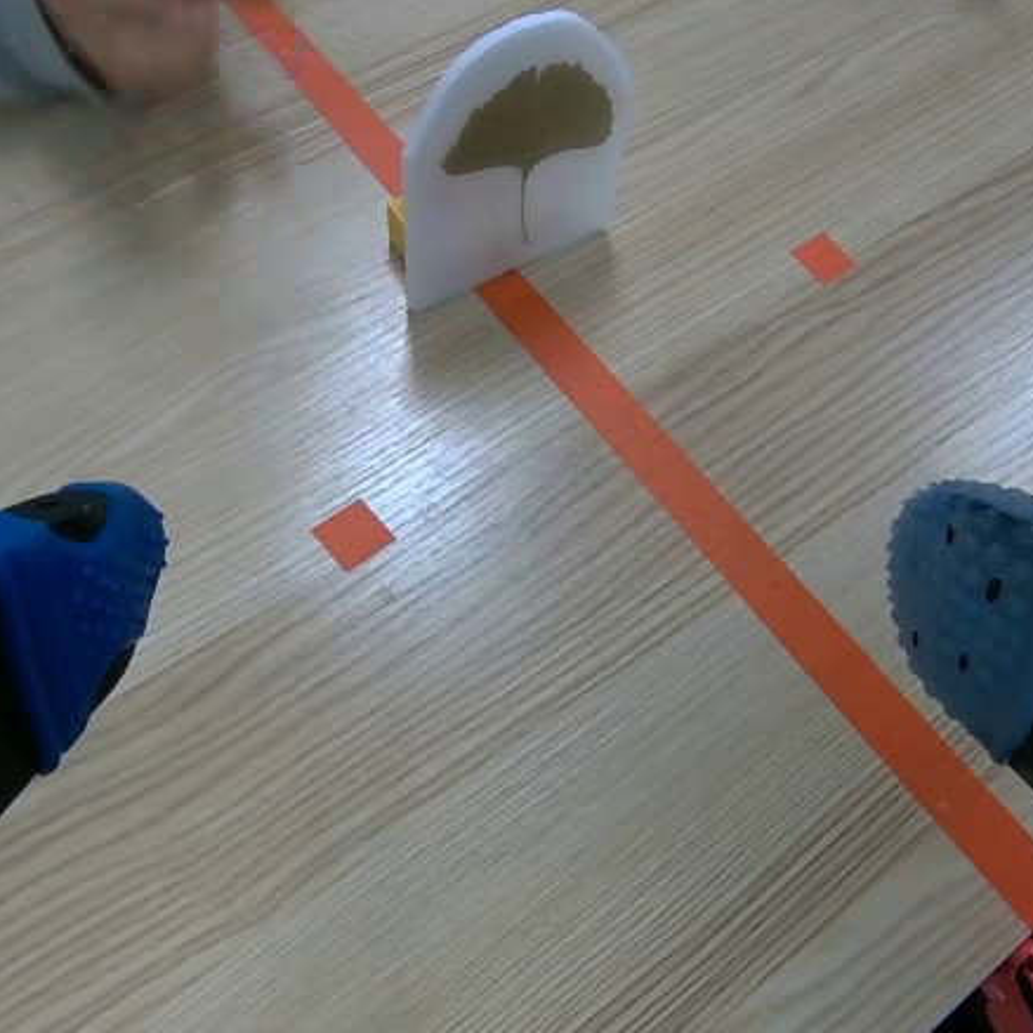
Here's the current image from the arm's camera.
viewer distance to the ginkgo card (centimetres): 30.4
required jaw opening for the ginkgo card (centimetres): 8.3
